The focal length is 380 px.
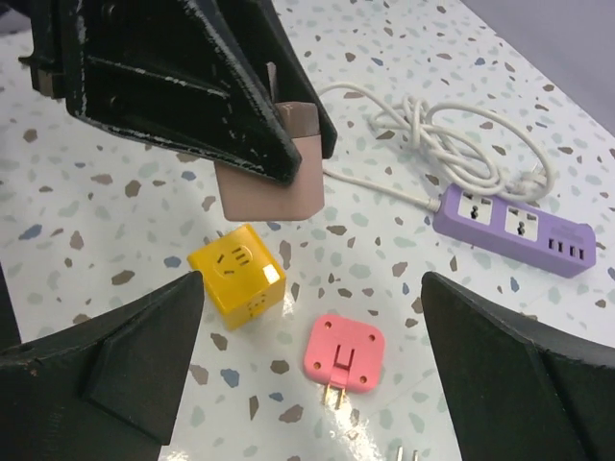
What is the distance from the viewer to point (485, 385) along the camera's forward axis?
94 mm

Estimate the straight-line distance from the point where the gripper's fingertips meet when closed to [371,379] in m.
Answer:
0.20

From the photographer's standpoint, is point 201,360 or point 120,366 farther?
point 201,360

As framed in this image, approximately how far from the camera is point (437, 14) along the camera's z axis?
0.58m

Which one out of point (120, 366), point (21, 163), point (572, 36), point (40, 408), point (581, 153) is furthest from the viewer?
point (572, 36)

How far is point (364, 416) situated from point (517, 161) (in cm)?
34.9

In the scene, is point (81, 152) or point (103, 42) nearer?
point (103, 42)

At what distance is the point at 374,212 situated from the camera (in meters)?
0.41

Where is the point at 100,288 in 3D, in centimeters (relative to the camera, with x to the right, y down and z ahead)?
(-19.3, 4.7, 33.8)

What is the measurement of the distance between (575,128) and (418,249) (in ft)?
1.00

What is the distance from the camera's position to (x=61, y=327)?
0.32 m

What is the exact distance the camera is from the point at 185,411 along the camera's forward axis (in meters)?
0.30

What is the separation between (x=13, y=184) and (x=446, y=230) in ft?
1.45

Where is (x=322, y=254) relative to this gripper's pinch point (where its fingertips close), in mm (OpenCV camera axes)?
(9, 1, 227)

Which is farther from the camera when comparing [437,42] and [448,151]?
[437,42]

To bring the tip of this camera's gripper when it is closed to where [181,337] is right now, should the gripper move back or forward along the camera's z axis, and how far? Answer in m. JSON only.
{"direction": "back", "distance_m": 0.025}

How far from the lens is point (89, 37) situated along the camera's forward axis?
12.3cm

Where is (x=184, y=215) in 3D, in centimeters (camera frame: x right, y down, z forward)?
(-13.2, -2.1, 38.0)

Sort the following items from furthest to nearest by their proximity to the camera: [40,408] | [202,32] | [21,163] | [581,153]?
[581,153] > [21,163] > [202,32] > [40,408]

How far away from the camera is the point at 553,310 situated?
0.37m

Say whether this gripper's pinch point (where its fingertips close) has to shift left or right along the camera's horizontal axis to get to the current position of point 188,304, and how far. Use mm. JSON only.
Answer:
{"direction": "left", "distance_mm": 43}

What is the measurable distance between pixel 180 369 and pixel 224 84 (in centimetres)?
9.7

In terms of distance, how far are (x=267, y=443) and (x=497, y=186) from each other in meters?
0.32

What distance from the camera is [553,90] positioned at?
0.53 metres

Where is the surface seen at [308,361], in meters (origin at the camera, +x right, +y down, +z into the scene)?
(-0.005, 0.104, 0.313)

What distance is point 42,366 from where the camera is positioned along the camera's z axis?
6.2cm

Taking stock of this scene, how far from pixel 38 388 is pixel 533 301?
0.41 m
